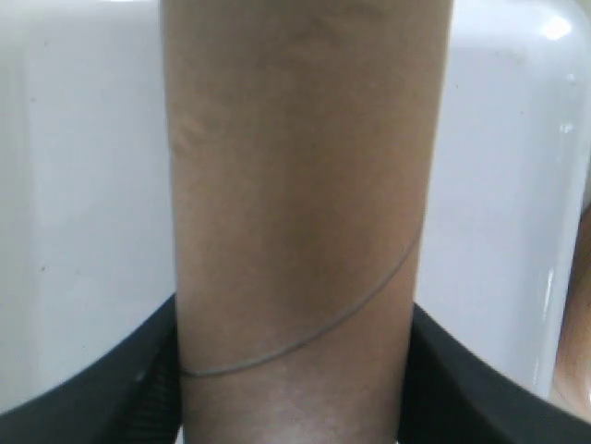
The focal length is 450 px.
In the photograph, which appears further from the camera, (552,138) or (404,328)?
(552,138)

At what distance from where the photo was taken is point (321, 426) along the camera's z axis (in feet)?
0.270

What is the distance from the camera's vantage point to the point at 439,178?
15.9 cm

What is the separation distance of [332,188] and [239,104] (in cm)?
1.9

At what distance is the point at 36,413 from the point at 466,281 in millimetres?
146

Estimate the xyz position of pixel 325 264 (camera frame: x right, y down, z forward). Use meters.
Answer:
(0.005, 0.010, 0.073)

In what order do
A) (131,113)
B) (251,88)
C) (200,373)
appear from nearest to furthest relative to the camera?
(251,88) < (200,373) < (131,113)

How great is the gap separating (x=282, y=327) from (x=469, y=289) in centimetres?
11.8

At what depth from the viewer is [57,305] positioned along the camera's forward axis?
0.133 meters

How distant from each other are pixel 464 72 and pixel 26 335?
159mm

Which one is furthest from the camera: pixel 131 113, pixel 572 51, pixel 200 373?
pixel 572 51

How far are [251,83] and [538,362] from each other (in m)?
0.175

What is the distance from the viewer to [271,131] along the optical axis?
0.219 feet

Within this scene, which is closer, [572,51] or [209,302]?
[209,302]

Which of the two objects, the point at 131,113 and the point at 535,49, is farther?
the point at 535,49

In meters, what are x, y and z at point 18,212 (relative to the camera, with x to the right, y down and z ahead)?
(-0.076, 0.002, 0.126)

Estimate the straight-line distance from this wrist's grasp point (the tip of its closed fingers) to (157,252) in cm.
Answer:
4.7

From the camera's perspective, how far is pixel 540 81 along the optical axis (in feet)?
0.528

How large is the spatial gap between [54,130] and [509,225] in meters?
0.154

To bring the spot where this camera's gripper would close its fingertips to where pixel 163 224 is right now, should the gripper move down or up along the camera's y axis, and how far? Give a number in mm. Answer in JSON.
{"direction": "up", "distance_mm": 26}

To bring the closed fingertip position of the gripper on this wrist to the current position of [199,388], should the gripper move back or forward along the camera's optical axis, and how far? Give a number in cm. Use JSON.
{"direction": "back", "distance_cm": 3.3}

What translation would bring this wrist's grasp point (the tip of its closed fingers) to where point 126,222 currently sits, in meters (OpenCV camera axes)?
(-0.048, -0.026, 0.014)

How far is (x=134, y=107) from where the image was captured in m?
0.128

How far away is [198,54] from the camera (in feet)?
0.220

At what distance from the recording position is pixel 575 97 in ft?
0.526

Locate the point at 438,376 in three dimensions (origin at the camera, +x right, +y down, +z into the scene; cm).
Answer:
(2.5, 3.0, 8.1)

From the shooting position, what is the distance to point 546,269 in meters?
0.173
